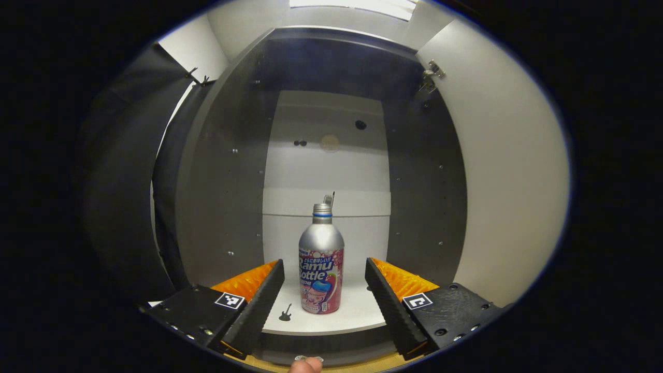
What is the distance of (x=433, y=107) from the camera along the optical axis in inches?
9.26

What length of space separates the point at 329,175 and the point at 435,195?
244mm

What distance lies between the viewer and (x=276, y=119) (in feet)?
1.32

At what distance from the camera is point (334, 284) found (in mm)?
179

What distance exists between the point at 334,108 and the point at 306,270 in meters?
0.47

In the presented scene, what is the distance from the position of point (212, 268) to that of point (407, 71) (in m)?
0.56

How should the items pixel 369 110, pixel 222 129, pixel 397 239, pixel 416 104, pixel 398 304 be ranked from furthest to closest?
pixel 369 110 > pixel 397 239 > pixel 416 104 > pixel 222 129 > pixel 398 304

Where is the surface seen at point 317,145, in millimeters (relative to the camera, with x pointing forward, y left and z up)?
(409, 34, 122)

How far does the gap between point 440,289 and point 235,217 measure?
0.26m

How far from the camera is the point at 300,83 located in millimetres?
399

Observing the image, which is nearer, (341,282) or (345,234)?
(341,282)

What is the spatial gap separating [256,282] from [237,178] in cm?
18.1

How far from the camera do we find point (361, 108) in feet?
1.50

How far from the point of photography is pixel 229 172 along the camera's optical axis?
0.640ft

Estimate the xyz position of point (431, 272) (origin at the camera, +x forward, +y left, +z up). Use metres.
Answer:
(0.225, -0.185, -0.176)

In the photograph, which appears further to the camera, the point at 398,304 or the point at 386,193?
the point at 386,193

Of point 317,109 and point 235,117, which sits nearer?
point 235,117

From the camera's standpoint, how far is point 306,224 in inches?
14.54

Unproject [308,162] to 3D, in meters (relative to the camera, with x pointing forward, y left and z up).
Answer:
(0.397, 0.052, 0.070)

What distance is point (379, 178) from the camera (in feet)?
1.39

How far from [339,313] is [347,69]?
574mm

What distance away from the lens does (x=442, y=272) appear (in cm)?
19.6

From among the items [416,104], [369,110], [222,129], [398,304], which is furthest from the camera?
[369,110]
